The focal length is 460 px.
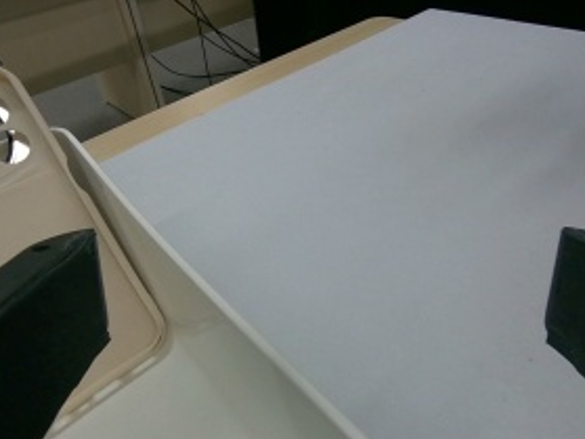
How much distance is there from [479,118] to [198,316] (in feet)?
1.06

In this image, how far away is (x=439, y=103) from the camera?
1.388 feet

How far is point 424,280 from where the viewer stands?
0.852 ft

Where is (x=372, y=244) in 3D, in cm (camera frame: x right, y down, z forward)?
(5.0, 1.6, 28.8)

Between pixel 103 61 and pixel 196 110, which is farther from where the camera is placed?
pixel 103 61

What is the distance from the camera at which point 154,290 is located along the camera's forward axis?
0.22m

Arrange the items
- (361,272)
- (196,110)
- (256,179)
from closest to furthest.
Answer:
(361,272)
(256,179)
(196,110)

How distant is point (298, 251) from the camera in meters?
0.29

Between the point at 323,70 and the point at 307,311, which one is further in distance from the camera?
the point at 323,70

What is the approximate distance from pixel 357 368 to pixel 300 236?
10.4 cm

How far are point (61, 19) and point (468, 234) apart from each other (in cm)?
154.5

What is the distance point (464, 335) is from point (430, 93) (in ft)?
0.93

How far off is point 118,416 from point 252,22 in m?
1.88

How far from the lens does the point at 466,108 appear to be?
41.3 cm

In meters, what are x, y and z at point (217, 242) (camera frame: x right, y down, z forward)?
(-0.051, 0.015, 0.304)

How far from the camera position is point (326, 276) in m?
0.27

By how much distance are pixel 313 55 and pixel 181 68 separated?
5.584 ft

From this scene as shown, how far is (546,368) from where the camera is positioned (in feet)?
0.70

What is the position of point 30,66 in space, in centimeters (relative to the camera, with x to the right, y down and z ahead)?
(-83.3, -48.7, 141.2)

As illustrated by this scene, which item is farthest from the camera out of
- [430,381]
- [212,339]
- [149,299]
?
[149,299]

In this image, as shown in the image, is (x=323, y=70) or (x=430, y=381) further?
(x=323, y=70)

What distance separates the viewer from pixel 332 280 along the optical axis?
0.27 meters

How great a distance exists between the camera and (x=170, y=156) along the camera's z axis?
0.40m
